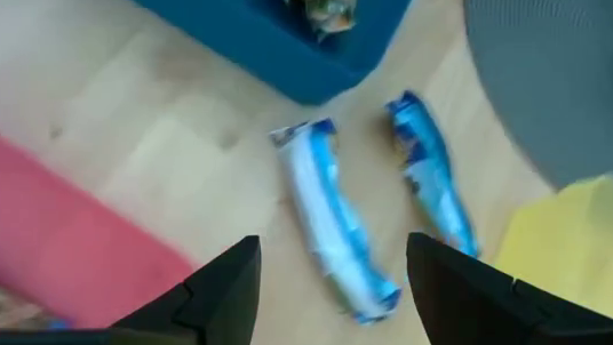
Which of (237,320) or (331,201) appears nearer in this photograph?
(237,320)

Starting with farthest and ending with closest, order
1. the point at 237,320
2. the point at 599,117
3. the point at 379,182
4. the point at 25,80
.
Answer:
the point at 599,117 → the point at 379,182 → the point at 25,80 → the point at 237,320

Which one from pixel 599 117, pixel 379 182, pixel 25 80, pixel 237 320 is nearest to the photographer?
pixel 237 320

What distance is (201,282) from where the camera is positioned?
0.074m

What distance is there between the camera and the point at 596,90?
0.345m

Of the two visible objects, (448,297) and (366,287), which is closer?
(448,297)

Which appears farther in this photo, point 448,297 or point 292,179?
point 292,179

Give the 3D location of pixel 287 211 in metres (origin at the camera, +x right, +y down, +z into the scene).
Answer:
(-0.012, 0.025, 0.238)

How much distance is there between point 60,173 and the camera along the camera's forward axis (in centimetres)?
20.0

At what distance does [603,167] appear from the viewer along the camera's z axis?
0.329 m

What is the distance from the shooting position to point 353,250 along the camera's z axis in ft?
0.746

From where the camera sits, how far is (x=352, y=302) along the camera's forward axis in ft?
0.752

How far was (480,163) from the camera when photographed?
296 millimetres

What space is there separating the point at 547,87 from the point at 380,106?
16.5cm

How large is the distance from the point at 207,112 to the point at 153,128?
0.034 metres

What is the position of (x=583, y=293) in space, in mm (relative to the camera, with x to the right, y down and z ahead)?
(223, 97, 299)

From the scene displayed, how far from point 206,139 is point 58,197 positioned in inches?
3.39

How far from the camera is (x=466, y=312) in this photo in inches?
3.00

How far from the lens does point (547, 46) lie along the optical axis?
33.8cm

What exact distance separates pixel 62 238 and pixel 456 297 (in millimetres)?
189

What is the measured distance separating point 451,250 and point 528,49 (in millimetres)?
313

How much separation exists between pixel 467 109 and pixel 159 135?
236mm

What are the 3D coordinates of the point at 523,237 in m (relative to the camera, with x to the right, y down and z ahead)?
(0.162, 0.048, 0.278)
